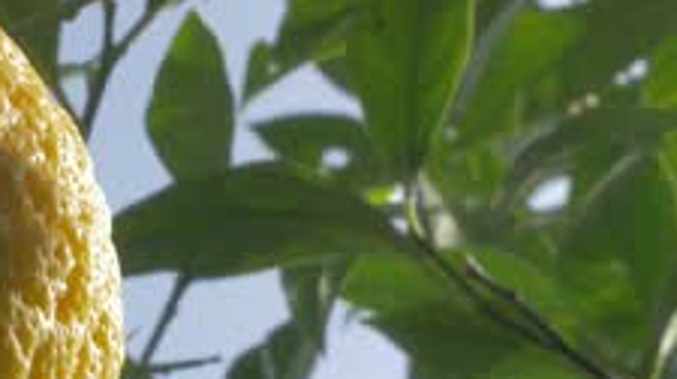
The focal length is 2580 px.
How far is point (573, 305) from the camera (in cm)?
74.2
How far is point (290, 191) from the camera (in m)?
0.599
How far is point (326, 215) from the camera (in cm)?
60.4
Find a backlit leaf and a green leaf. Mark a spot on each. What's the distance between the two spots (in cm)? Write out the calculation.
Backlit leaf: pixel (248, 224), depth ≈ 60.3 cm
Green leaf: pixel (416, 40), depth ≈ 60.6 cm
Difference in the image plane ≈ 5.9 cm
Depth difference = 60.6 − 60.3 = 0.3 cm
Straight-line distance = √(difference in the image plane² + depth difference²) = √(5.9² + 0.3²) = 5.9 cm
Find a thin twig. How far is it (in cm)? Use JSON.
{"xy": [543, 332], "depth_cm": 64.4}
